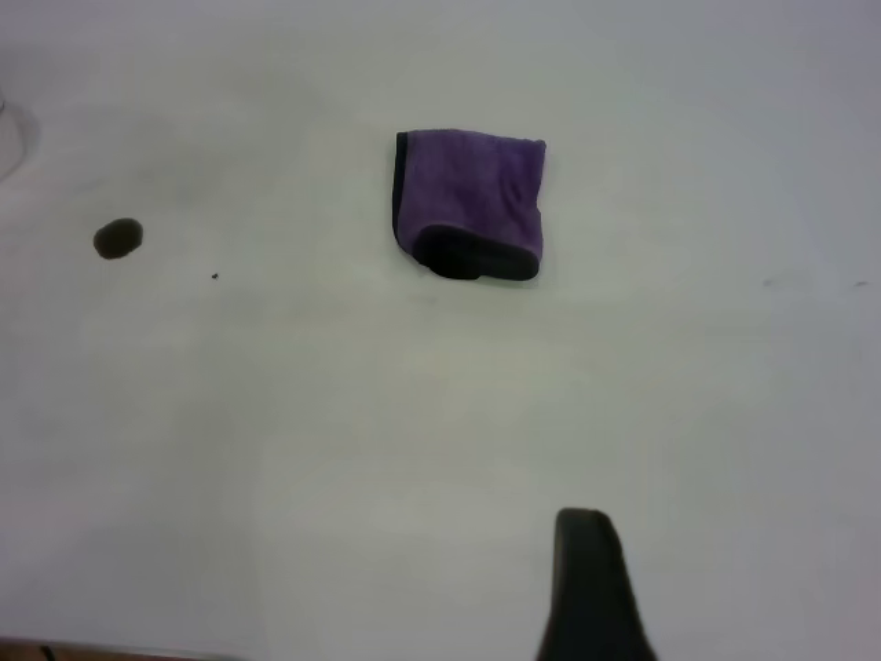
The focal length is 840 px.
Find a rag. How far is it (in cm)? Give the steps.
Position in the image: (471, 204)
Endpoints: (392, 203), (537, 207)
Size in the image = sqrt((537 - 392)^2 + (207 - 203)^2) = 145 px
Physical size ≈ 10.0 cm
Distance from the camera = focal length * physical size / size in the image = 840 * 10.0 / 145 = 57.9 cm
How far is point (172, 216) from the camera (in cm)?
60.6
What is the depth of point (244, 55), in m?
0.692
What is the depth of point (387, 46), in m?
0.692
